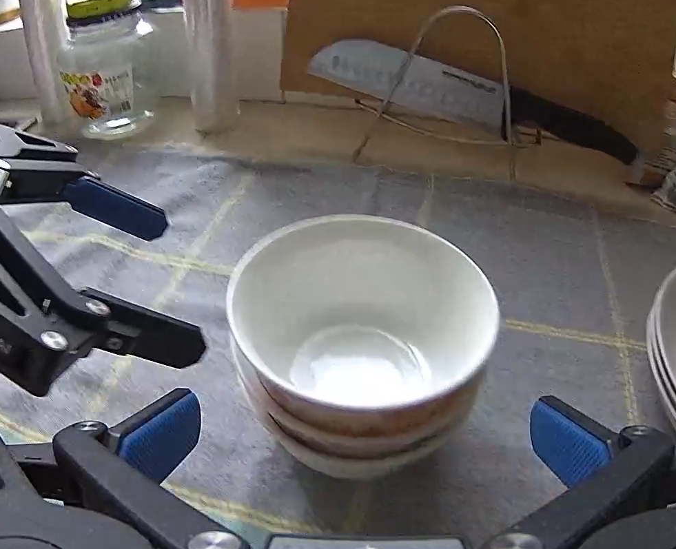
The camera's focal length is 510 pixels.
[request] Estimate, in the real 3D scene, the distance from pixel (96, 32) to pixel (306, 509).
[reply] 465 mm.
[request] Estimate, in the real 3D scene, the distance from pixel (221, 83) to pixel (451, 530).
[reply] 437 mm.
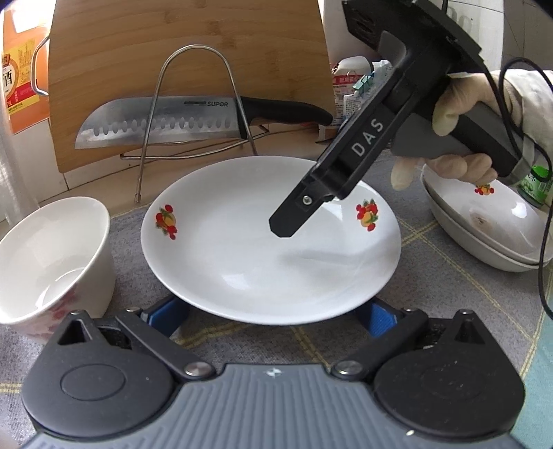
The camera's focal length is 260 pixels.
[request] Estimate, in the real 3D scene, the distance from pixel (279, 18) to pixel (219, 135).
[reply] 184 mm.
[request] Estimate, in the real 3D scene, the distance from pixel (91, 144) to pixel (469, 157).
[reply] 324 mm.
